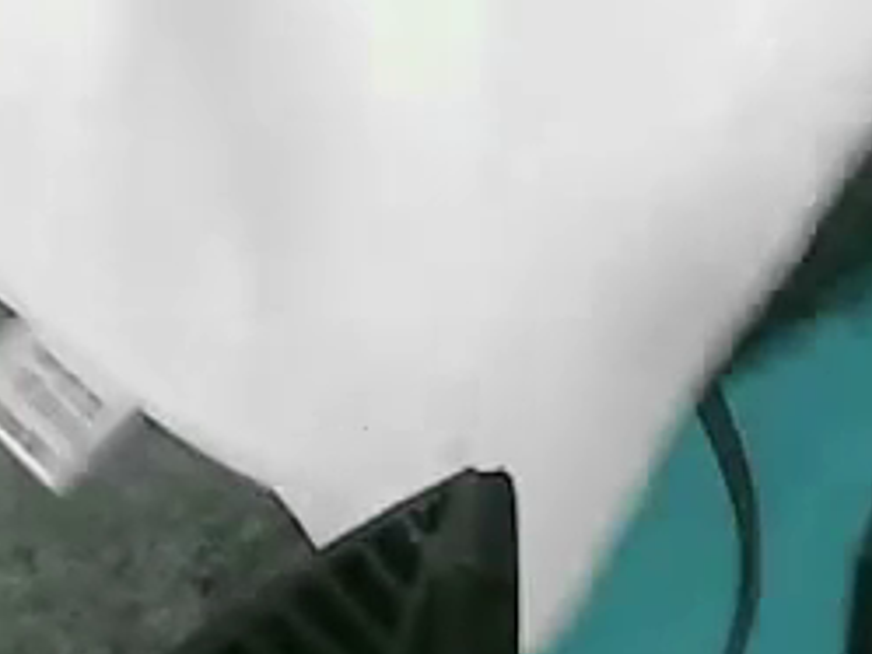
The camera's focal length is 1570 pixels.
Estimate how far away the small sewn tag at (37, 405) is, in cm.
17.3
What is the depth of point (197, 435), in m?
0.184
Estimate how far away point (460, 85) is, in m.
0.180
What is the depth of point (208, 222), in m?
0.178
